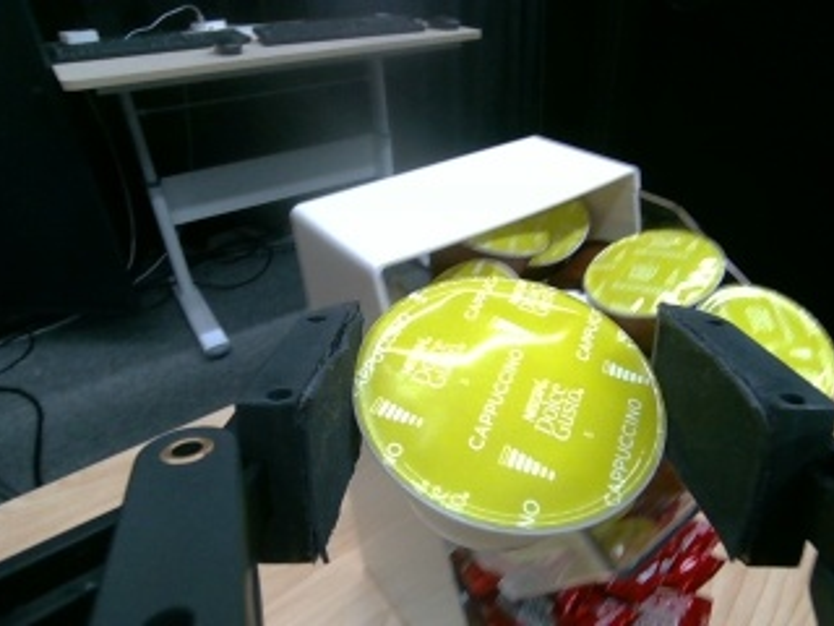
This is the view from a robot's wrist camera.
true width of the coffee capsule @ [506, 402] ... 4.9cm
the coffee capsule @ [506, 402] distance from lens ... 8.8cm
